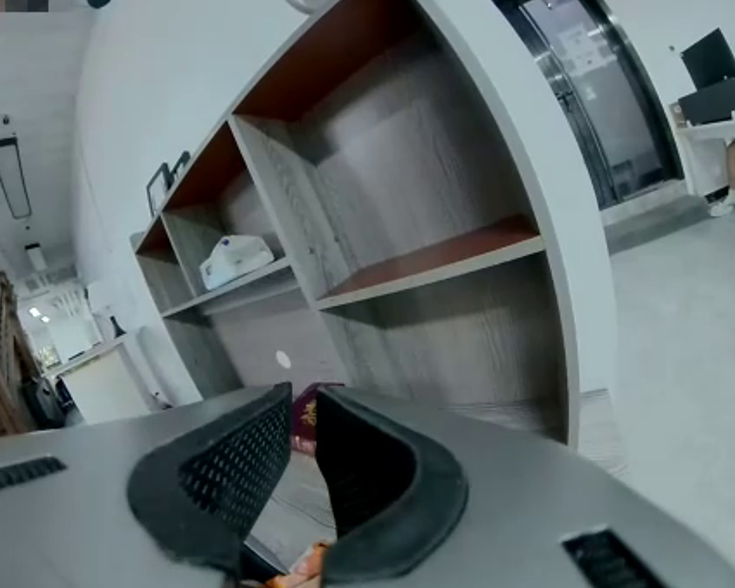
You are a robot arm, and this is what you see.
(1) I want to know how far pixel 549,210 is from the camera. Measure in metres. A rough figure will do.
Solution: 0.18 metres
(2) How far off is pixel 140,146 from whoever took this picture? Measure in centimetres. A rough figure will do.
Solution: 59 centimetres
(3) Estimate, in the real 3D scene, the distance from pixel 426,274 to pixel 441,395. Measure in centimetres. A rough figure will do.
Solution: 30 centimetres
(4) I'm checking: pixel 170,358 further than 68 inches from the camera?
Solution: no
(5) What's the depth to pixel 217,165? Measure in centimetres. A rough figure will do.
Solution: 37 centimetres
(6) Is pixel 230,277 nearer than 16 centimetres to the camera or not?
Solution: no
